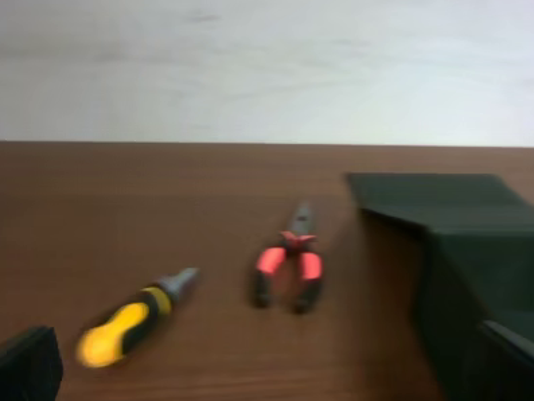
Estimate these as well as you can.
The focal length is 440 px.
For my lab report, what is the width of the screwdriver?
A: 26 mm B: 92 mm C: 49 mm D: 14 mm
A: 26 mm
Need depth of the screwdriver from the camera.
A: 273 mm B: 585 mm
A: 273 mm
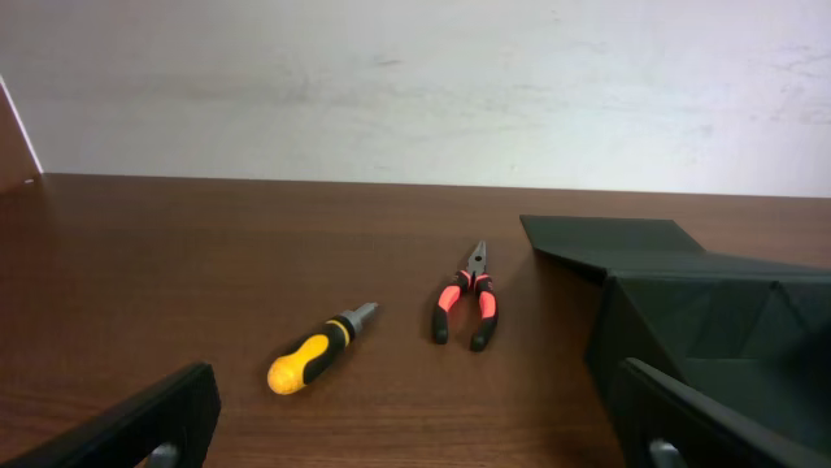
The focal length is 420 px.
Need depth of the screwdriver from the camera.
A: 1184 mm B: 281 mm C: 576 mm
B: 281 mm
